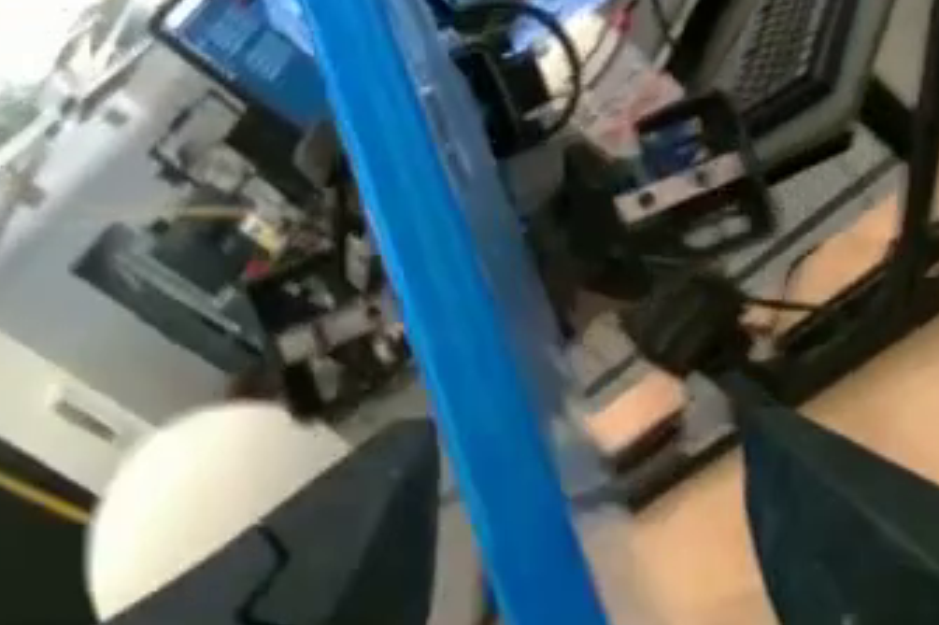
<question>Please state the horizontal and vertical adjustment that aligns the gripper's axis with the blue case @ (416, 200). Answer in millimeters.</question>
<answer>left by 20 millimeters, up by 27 millimeters</answer>
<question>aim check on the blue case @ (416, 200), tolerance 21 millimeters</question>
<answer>no</answer>
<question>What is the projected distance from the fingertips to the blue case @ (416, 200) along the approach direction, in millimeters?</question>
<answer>approximately 7 millimeters</answer>
